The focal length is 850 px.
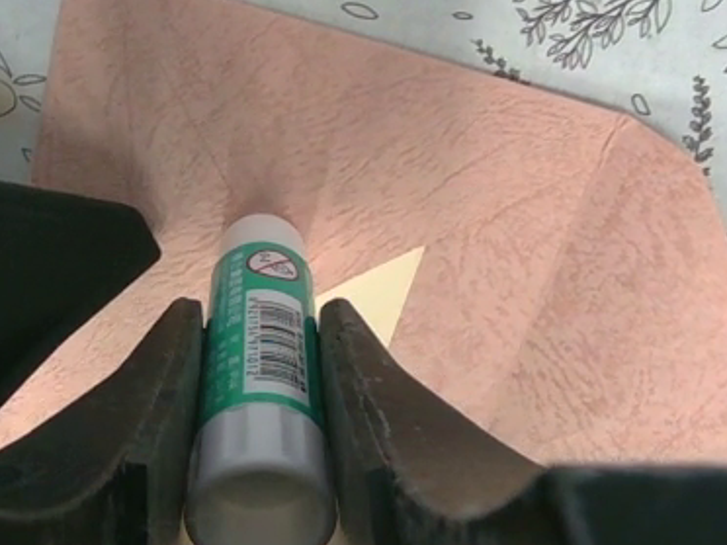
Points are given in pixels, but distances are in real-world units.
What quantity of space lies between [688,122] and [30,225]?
12.7 cm

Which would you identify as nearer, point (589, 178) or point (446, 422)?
point (446, 422)

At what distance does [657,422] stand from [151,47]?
5.16 inches

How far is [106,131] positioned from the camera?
0.163 meters

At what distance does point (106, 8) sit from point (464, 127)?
73 millimetres

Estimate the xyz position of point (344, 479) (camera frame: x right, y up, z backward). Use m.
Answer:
(-0.002, -0.023, -0.098)

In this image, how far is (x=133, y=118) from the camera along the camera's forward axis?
16.2 cm

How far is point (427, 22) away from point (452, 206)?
37mm

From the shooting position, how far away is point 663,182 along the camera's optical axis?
17.2 centimetres

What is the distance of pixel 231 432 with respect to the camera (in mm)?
111

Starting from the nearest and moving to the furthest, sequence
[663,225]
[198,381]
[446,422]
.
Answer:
[446,422] → [198,381] → [663,225]

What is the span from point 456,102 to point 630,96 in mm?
34

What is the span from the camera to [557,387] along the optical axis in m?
0.191

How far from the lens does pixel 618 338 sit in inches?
7.27

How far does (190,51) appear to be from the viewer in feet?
0.516

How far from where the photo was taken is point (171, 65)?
0.158 meters

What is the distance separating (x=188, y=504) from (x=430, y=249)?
8.6 centimetres

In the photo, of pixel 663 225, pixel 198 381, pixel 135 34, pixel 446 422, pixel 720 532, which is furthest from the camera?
pixel 663 225

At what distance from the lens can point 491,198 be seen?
17.3 cm

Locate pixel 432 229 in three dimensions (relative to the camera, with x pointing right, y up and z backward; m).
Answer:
(0.014, 0.009, -0.175)

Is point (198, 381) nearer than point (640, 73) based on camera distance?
Yes

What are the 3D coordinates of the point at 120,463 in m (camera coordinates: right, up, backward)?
(-0.022, -0.017, -0.077)

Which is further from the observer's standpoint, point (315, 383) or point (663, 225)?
point (663, 225)
